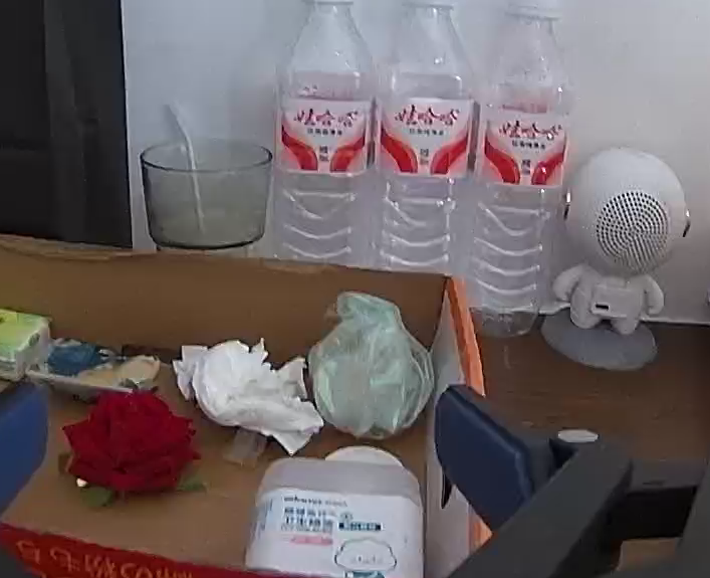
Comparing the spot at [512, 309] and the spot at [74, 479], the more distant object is the spot at [512, 309].
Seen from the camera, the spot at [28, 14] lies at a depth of 37 centimetres.
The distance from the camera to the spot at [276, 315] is 42 centimetres.
